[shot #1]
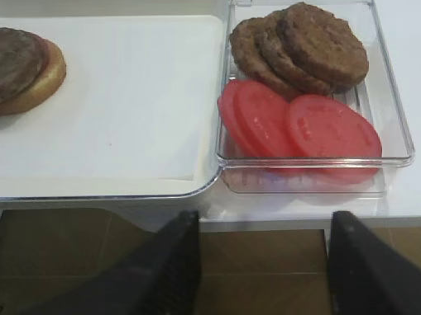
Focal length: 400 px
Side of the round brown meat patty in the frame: right.
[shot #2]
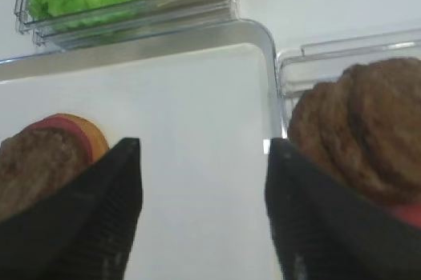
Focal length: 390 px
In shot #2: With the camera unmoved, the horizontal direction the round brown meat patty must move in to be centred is right.
